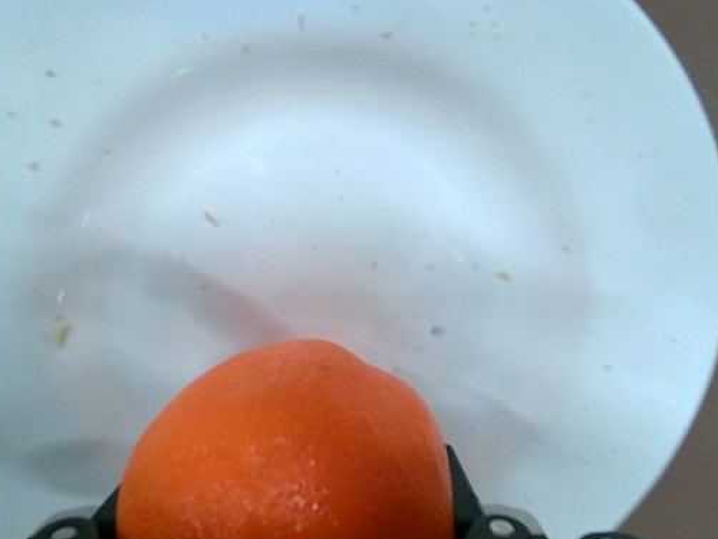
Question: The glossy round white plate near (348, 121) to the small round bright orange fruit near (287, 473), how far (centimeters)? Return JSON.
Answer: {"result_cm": 9.0}

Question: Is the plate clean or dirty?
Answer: Dirty, with scattered crumbs

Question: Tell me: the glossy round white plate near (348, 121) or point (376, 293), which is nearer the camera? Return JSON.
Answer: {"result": "glossy round white plate near (348, 121)"}

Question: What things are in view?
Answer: An orange fruit, a white plate, crumbs, black gripper parts

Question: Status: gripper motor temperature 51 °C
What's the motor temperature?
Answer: The gripper motor temperature is 51 °C.

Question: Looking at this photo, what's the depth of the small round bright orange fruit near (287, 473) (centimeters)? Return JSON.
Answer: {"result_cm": 10.1}

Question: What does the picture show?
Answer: A gripper holds an orange fruit over a white plate scattered with crumbs.

